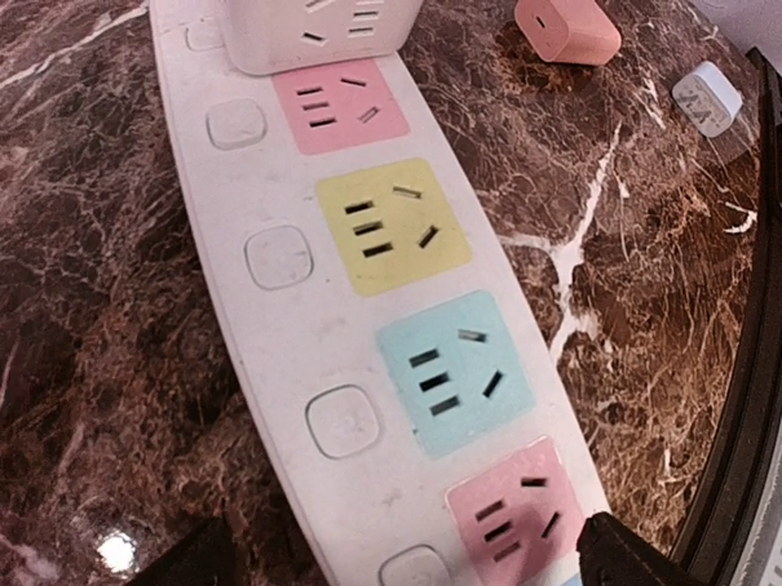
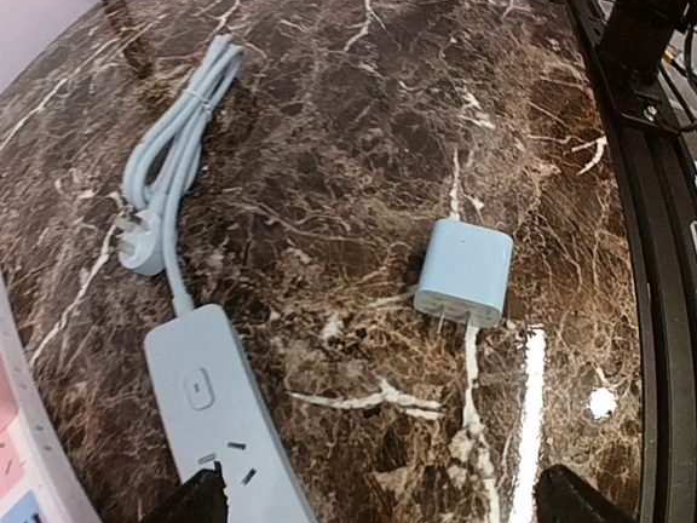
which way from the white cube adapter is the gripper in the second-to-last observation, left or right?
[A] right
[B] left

[A] right

